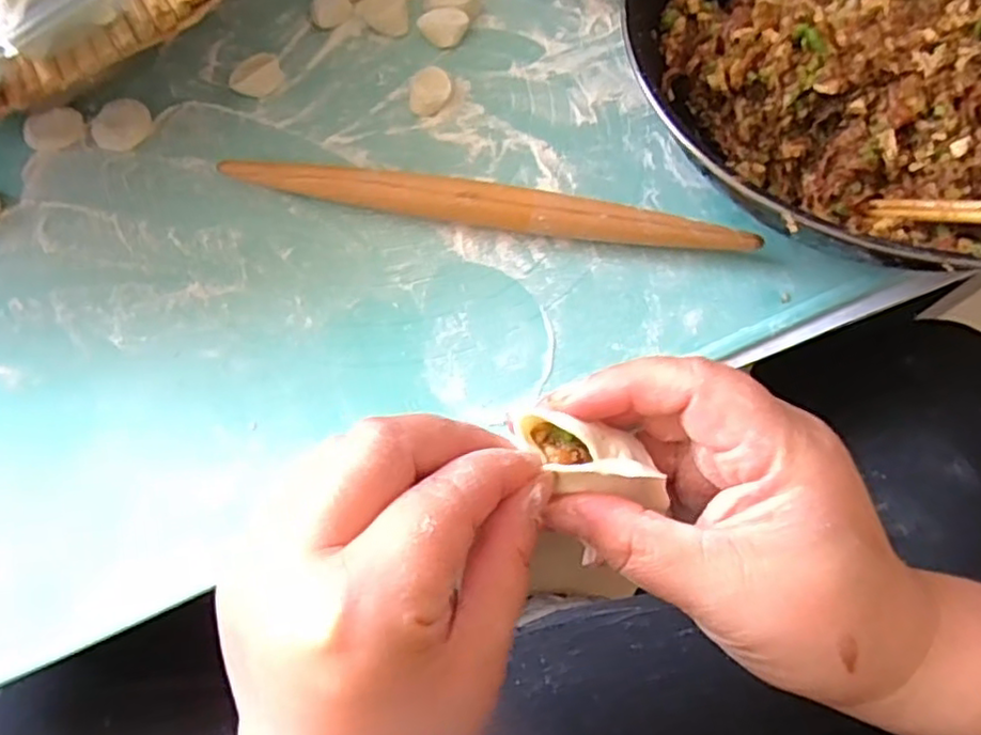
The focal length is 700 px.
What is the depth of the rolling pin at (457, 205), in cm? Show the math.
Edges: (217, 167), (762, 243)
True size ≈ 33.3 cm
Apparent size = √((762 − 217)² + (243 − 167)²) = 550 px
Distance = focal length × true size ÷ apparent size = 700 × 33.3 ÷ 550 = 42.4 cm
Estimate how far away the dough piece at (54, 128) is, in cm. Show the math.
Edges: (23, 128), (85, 128)
True size ≈ 4.1 cm
Apparent size = 85 − 23 = 62 px
Distance = focal length × true size ÷ apparent size = 700 × 4.1 ÷ 62 = 46.3 cm
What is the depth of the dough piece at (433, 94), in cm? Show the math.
Edges: (430, 66), (430, 116)
True size ≈ 3.3 cm
Apparent size = 116 − 66 = 50 px
Distance = focal length × true size ÷ apparent size = 700 × 3.3 ÷ 50 = 46.2 cm
